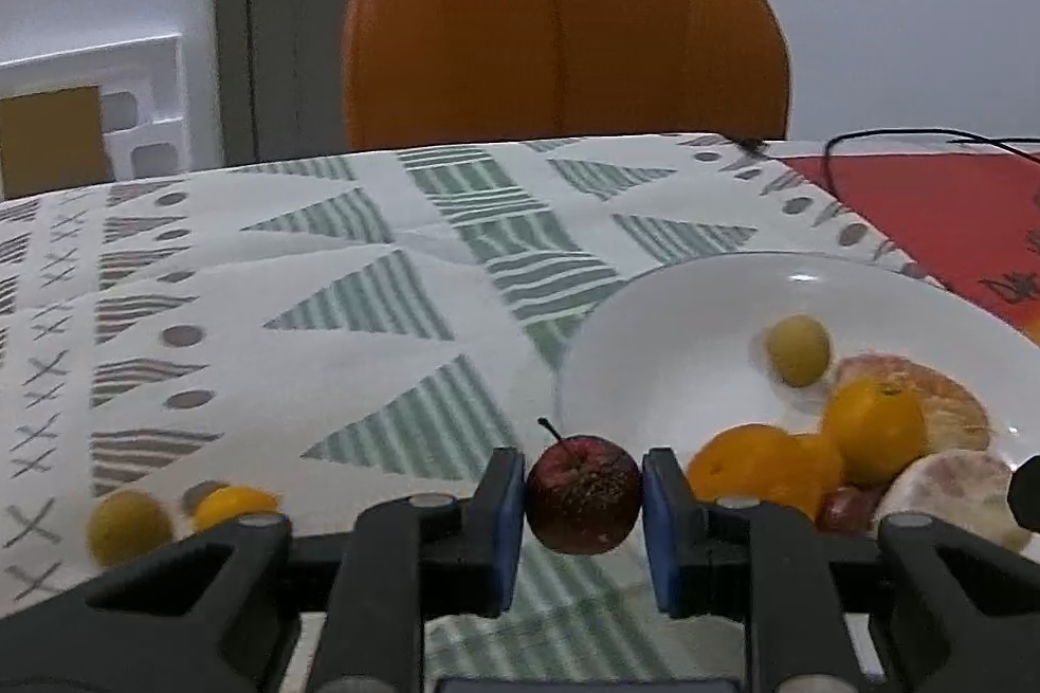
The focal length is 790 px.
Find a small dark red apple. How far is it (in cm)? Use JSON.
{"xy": [583, 493], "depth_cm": 13.3}
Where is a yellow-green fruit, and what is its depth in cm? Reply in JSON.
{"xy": [799, 348], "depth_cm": 30.5}
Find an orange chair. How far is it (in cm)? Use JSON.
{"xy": [557, 17], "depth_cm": 77.1}
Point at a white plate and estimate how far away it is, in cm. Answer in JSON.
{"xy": [669, 314], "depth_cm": 30.4}
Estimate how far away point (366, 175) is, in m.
0.451
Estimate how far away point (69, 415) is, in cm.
24.5
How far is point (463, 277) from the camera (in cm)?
35.9
